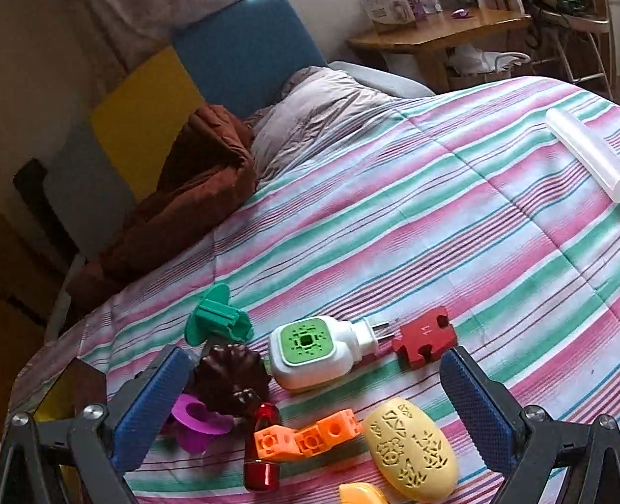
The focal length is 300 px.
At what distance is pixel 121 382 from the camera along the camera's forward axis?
12.43 inches

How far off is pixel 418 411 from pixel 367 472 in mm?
56

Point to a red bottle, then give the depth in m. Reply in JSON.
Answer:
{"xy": [262, 477], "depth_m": 0.164}

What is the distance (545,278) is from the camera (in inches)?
7.18

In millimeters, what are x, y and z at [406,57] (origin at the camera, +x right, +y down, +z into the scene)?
(269, -554, 696)

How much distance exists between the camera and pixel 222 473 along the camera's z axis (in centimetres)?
19.3

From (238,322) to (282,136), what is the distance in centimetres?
42.7

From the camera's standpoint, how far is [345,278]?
0.916 ft

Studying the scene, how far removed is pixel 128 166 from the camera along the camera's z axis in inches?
33.03

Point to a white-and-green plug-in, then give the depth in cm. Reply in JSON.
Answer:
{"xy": [316, 350], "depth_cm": 19.8}

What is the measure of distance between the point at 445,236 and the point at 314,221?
0.153m

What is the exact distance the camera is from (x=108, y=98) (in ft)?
2.421

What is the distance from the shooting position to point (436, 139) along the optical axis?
0.353m

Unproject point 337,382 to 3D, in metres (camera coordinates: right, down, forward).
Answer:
(0.021, 0.100, 0.216)

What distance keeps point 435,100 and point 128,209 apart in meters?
0.971

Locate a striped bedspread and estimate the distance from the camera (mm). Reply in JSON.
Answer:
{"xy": [488, 190], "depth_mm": 264}

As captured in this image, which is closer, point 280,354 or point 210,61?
point 280,354

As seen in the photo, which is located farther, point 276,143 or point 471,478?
point 276,143

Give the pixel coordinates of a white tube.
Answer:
(593, 154)

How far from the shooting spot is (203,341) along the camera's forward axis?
299 millimetres

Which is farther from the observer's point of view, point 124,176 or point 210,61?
point 124,176
